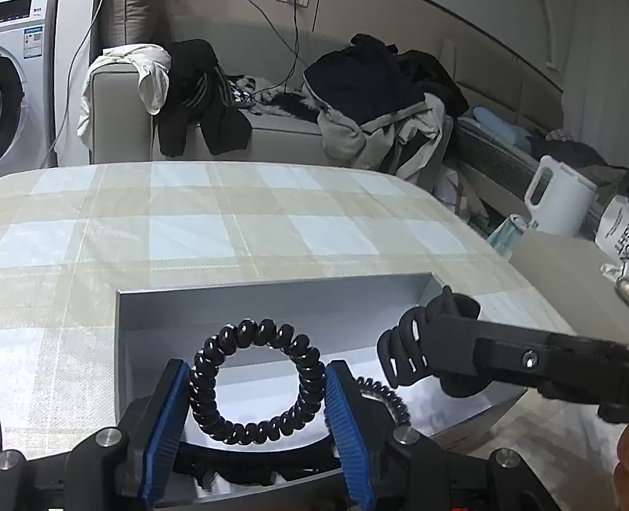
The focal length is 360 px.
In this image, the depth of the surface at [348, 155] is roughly 116.0cm.
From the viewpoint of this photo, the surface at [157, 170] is 40.8cm away.
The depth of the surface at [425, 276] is 21.3cm.
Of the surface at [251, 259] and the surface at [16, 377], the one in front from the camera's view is the surface at [16, 377].
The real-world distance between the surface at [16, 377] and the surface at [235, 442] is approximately 14.3cm.
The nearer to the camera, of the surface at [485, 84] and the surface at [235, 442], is the surface at [235, 442].
